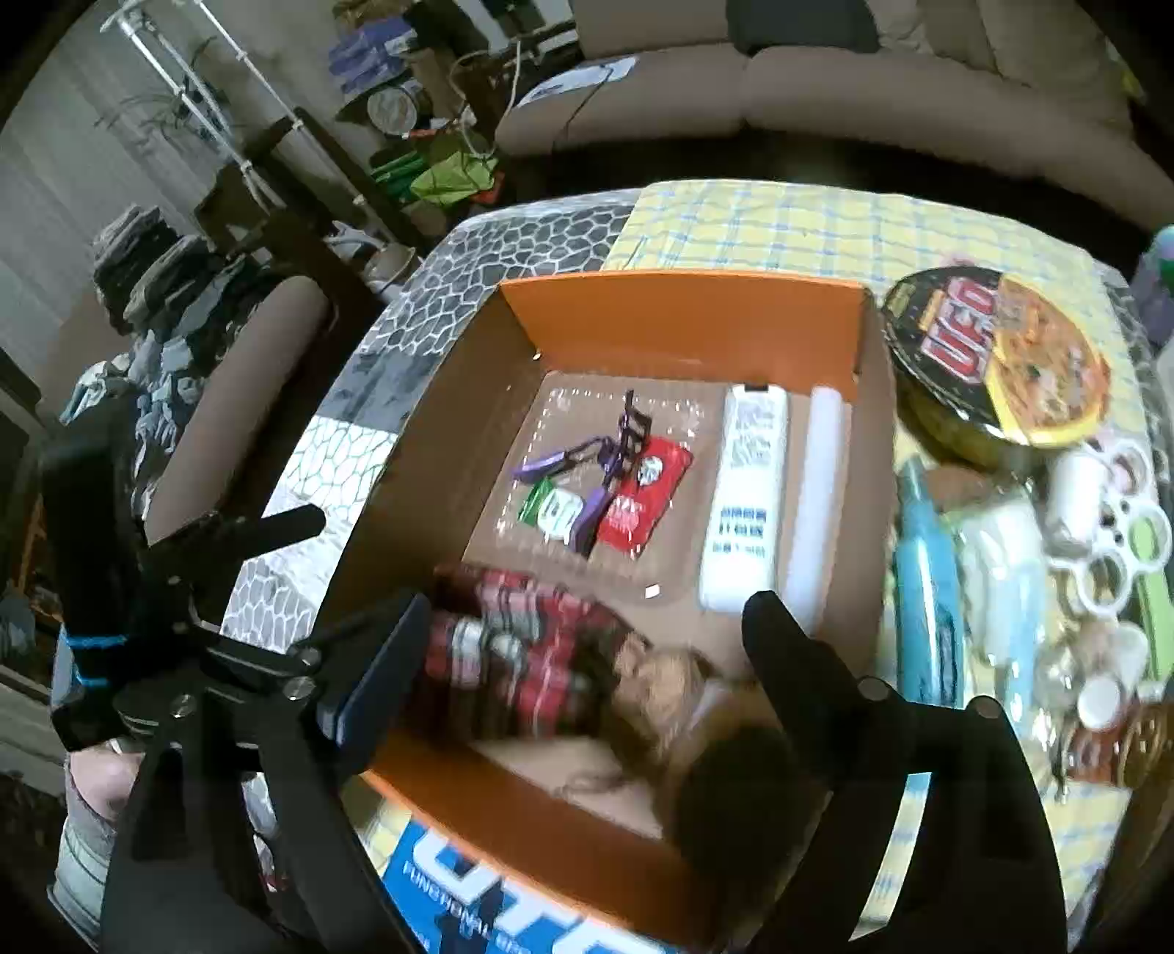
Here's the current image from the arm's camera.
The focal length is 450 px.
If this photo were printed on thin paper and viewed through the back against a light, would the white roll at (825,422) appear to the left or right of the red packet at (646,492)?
Left.
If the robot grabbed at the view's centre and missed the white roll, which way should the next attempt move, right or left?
Right.
